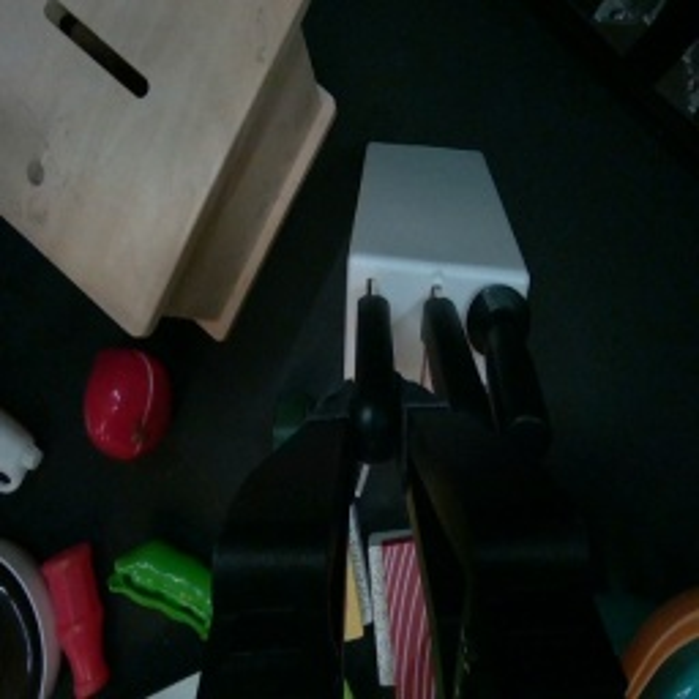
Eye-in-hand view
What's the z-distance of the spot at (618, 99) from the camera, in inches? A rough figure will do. About 11 in.
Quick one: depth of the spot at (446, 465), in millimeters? Approximately 89 mm.
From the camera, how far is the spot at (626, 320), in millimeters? 272 mm from the camera.
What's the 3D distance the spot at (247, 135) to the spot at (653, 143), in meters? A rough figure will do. Looks like 0.26 m.
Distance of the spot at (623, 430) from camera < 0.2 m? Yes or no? no
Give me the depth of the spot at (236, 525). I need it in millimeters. Around 74 mm.
